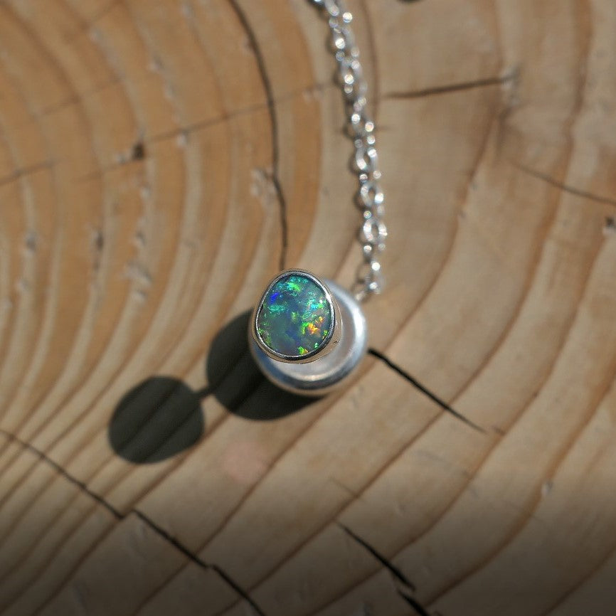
(1) Distance of the silver bezel setting from the lens? In centimetres, please.
Solution: 9.7 cm.
(2) Let me know the depth of the opal stone. In centimetres, please.
Solution: 9.7 cm.
(3) I'm checking: the silver pendant located at column 306, row 333 further than 4 cm from the camera?
Solution: Yep.
(4) Find the depth of pixel column 28, row 30. In centimetres, please.
Solution: 12.1 cm.
